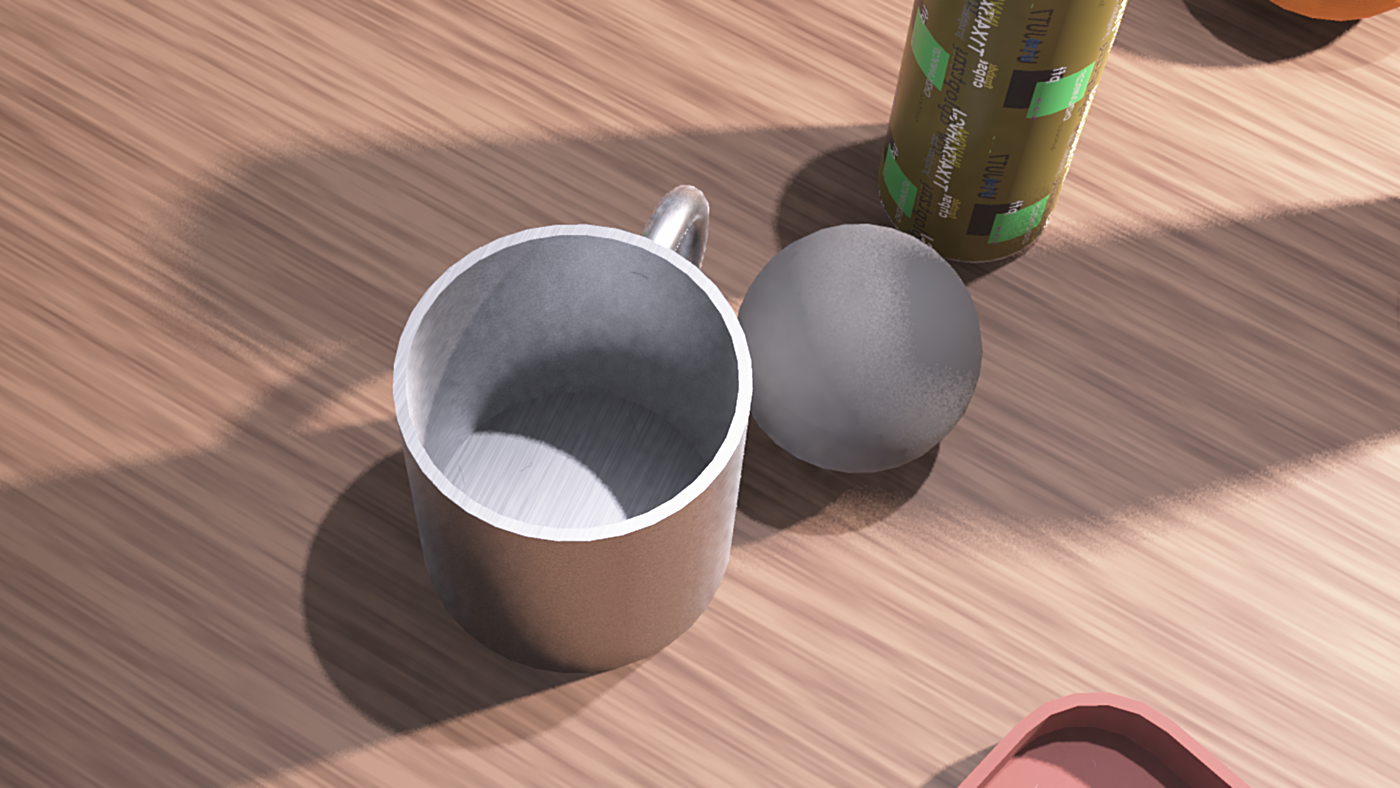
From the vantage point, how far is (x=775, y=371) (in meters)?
0.54

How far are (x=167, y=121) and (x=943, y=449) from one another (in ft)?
0.82

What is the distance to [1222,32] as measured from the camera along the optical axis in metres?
0.66

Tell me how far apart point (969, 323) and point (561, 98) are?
0.531 feet

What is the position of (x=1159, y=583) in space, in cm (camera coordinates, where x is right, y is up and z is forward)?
(12.5, -5.2, 56.9)

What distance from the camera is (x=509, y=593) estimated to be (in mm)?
509

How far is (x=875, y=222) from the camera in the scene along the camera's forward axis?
620 mm

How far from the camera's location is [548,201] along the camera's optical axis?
618 mm

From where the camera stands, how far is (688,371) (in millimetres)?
547

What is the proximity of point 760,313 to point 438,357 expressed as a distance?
0.08 meters

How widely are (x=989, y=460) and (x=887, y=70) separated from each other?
135 millimetres

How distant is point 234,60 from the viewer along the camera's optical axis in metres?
0.64

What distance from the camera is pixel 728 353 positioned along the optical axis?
0.51 m

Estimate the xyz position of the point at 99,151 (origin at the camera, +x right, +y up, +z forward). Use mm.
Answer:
(-178, 72, 620)

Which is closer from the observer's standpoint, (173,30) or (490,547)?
(490,547)

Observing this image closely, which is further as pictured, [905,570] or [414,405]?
[905,570]

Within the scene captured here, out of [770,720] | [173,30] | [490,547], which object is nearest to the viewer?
[490,547]
